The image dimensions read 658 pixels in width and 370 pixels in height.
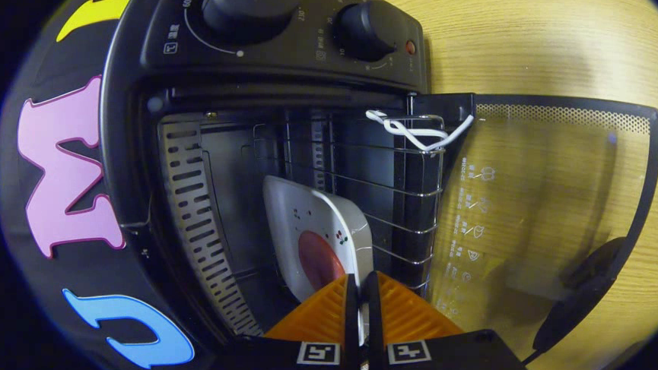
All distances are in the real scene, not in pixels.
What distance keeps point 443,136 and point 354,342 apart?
118 millimetres

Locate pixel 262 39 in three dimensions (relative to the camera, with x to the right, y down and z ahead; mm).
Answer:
(-28, -61, 73)

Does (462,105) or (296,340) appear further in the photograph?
(462,105)

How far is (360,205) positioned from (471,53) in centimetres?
15.0

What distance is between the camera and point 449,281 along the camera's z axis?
15.5 cm

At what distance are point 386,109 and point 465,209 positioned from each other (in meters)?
0.089

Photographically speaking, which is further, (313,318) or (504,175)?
(504,175)

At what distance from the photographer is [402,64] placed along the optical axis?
4.59 inches

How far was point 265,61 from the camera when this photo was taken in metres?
0.078

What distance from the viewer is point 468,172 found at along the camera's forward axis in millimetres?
137

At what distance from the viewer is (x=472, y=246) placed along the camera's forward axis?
5.52 inches

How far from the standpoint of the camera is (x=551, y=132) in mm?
97

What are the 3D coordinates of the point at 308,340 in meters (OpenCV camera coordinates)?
(-0.011, 0.069, 0.076)

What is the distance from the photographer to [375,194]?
6.48 inches

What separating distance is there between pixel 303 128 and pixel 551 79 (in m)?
0.200

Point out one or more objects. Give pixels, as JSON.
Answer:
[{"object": "round reddish food", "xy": [320, 260]}, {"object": "toaster oven", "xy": [267, 121]}, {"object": "white tie", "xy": [414, 134]}, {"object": "wooden table", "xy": [554, 16]}, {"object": "wire rack", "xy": [395, 198]}]

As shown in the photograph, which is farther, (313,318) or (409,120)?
(409,120)

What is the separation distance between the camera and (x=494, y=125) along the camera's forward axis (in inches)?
4.74
